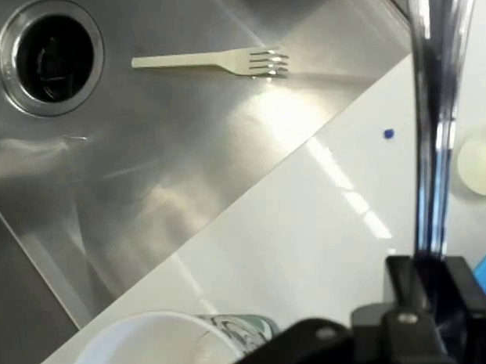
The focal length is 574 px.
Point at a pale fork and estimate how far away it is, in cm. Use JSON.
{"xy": [206, 60], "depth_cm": 52.6}
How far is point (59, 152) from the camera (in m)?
0.56
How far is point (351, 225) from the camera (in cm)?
34.1
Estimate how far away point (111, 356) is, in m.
0.26
